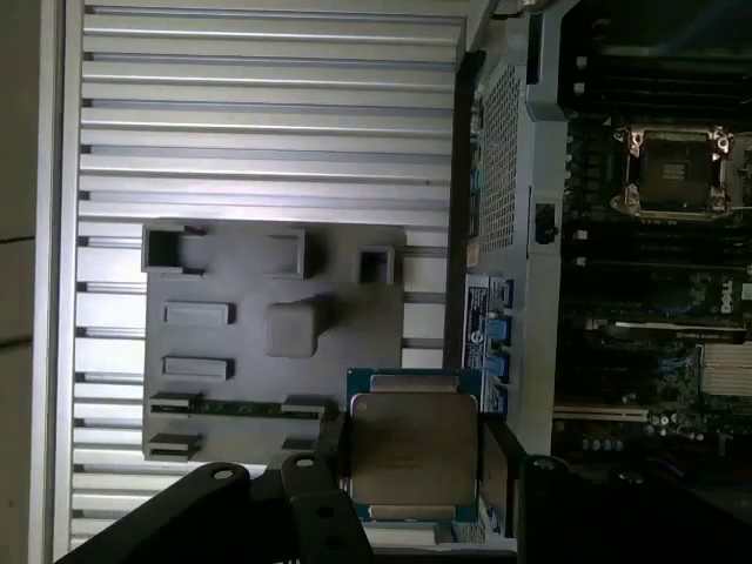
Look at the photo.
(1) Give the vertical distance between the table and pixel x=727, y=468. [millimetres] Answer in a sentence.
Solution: Relative to the table, the height of pixel x=727, y=468 is 29 mm.
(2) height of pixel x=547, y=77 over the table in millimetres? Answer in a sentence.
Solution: Measured up from the table, pixel x=547, y=77 is at 154 mm.
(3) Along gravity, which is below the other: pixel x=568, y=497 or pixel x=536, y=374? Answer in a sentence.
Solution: Of pixel x=568, y=497 and pixel x=536, y=374, pixel x=536, y=374 is lower.
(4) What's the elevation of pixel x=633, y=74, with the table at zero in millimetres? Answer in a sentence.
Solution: Relative to the table, the height of pixel x=633, y=74 is 17 mm.
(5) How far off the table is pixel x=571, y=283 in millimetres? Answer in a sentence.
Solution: Measured up from the table, pixel x=571, y=283 is at 16 mm.
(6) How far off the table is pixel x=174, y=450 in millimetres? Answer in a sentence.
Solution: Measured up from the table, pixel x=174, y=450 is at 24 mm.
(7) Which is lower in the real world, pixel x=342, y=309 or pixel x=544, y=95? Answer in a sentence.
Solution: Of pixel x=342, y=309 and pixel x=544, y=95, pixel x=342, y=309 is lower.
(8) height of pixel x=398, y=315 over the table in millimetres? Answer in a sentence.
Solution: Pixel x=398, y=315 is 0 mm above the table.
